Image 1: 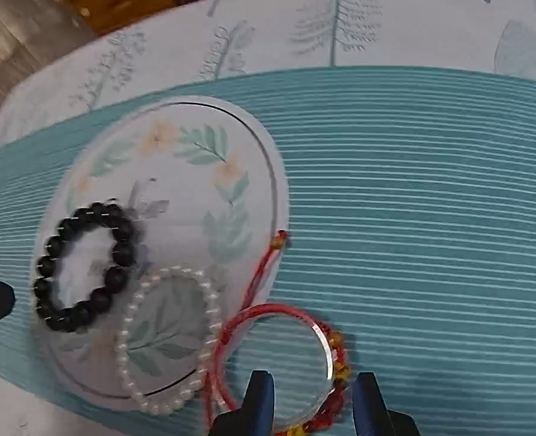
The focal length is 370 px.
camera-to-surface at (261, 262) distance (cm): 17.6
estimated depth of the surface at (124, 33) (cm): 33.7
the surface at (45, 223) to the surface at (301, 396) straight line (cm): 23.6
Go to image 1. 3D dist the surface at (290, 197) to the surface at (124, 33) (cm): 29.4
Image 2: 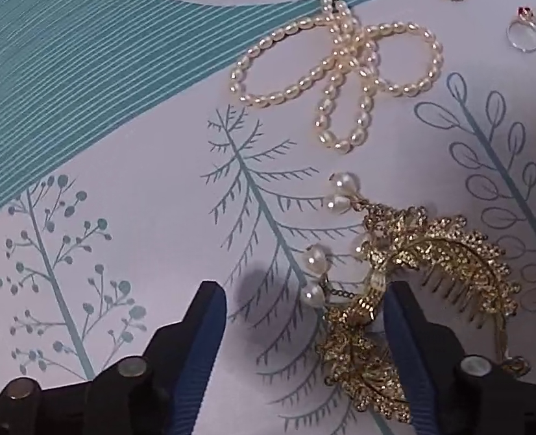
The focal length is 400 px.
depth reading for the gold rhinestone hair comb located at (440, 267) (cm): 12.7
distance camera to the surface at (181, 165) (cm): 15.6
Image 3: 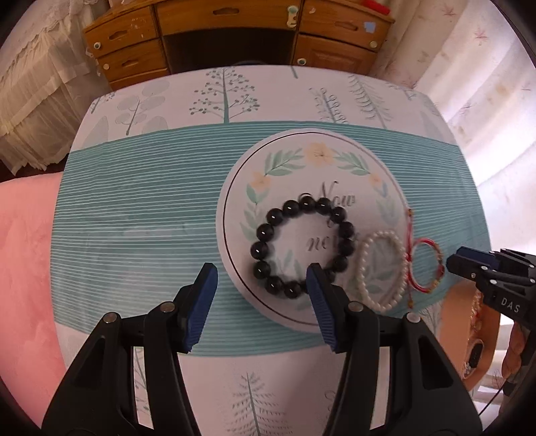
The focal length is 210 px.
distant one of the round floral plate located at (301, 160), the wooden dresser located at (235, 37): wooden dresser
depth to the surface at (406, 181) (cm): 20.3
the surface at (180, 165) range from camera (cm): 19.3
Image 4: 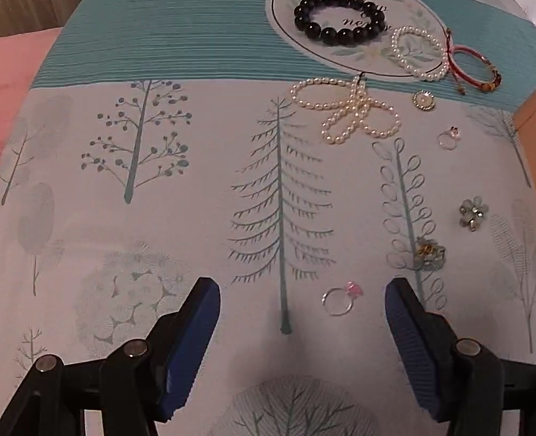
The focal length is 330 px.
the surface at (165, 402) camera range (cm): 6.8
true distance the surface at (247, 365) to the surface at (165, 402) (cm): 11.0
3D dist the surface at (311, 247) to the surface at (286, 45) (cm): 17.9
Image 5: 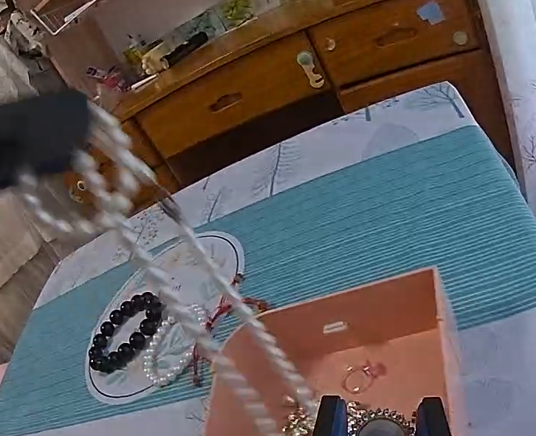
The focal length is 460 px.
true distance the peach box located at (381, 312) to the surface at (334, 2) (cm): 93.1
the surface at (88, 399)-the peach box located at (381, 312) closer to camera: peach box located at (381, 312)
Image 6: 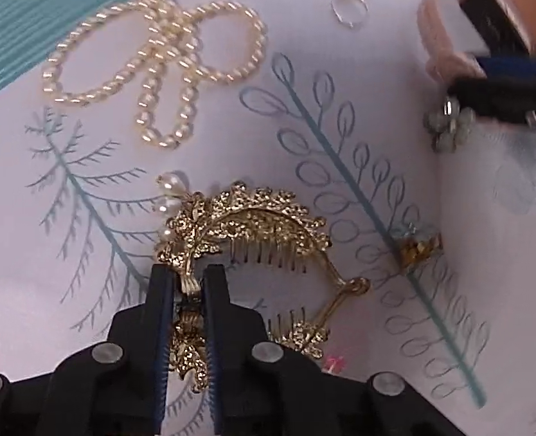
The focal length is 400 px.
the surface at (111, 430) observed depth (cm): 6.8
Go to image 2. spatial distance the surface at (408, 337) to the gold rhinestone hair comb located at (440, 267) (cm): 4.7
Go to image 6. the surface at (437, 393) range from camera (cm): 15.8
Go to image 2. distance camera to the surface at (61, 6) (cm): 19.6
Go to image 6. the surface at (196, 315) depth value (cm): 12.4
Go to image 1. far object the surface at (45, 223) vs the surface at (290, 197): surface at (45, 223)
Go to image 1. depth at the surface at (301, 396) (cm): 14.7
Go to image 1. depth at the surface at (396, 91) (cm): 19.7
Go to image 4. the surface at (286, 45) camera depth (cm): 25.7
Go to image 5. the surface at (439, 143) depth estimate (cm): 39.6
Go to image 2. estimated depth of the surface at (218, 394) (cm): 13.7
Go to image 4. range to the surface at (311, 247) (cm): 19.5
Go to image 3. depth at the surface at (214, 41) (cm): 54.9
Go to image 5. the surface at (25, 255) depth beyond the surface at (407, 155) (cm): 98.1
